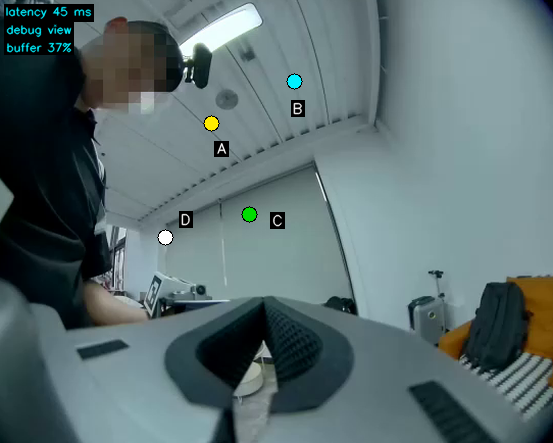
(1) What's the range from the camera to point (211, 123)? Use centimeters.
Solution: 162 cm
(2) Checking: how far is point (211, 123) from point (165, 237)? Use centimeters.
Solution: 281 cm
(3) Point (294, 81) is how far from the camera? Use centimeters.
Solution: 133 cm
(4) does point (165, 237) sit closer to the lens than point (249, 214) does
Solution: nope
